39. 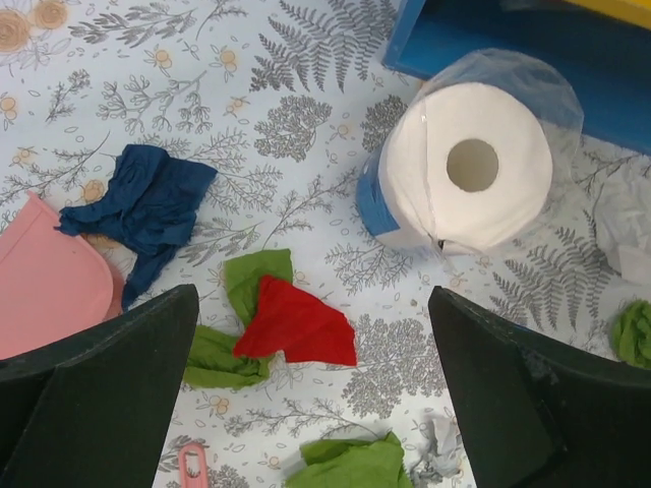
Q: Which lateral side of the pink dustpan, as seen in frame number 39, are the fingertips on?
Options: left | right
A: right
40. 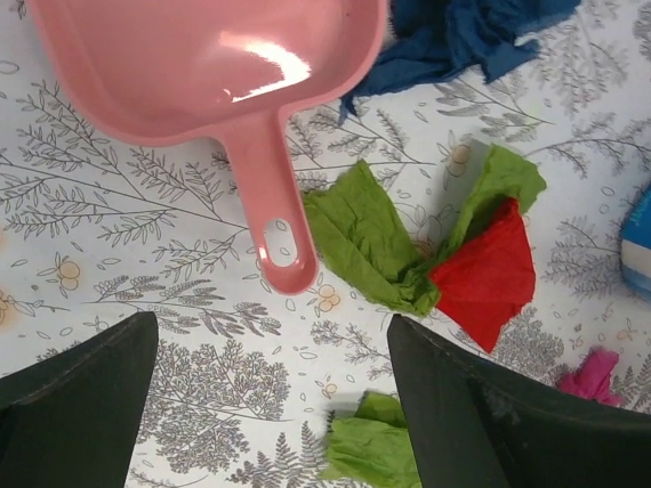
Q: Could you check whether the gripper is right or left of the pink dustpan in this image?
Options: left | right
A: right
